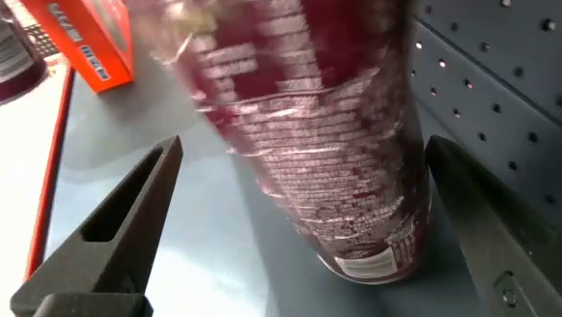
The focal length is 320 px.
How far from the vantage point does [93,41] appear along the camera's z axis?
0.280m

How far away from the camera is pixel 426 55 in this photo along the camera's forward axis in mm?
218

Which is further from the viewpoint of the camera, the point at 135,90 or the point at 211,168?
the point at 135,90

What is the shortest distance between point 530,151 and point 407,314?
11.3cm

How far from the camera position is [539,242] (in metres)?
0.075

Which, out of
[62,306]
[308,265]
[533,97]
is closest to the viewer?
[62,306]

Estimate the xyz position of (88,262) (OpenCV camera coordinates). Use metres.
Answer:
(-0.044, 0.024, 0.072)

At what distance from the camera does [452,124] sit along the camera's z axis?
218 mm

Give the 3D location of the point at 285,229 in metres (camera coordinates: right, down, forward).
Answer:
(0.003, 0.047, 0.212)

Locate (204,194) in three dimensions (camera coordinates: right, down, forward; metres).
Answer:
(-0.057, 0.027, 0.236)

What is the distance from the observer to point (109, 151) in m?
0.272

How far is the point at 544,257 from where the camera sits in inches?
2.79

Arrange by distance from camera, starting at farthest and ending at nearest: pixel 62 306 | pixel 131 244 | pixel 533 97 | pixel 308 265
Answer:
pixel 308 265 > pixel 533 97 > pixel 131 244 > pixel 62 306

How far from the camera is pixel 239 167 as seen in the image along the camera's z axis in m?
0.247

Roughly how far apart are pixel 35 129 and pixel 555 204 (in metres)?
0.412

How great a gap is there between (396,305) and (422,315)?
0.046 ft

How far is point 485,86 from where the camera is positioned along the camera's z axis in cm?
18.3

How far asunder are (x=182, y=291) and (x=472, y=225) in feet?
0.552

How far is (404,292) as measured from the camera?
0.181m

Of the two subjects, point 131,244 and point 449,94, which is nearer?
point 131,244

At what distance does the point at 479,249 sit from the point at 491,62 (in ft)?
0.425
